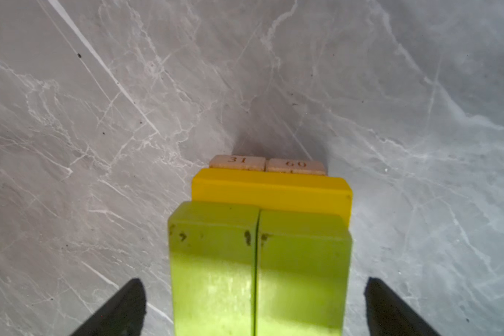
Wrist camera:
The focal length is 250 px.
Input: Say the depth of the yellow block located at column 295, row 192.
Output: 3.6 in.
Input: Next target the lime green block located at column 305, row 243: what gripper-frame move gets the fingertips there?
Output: You'd move 0.7 in to the right, 1.1 in up and 0.1 in back.
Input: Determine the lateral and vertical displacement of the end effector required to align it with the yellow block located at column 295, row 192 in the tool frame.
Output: The alignment correction needed for the yellow block located at column 295, row 192 in the gripper frame is 0.6 in to the right and 1.3 in up.
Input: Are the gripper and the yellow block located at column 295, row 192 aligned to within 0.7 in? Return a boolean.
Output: False
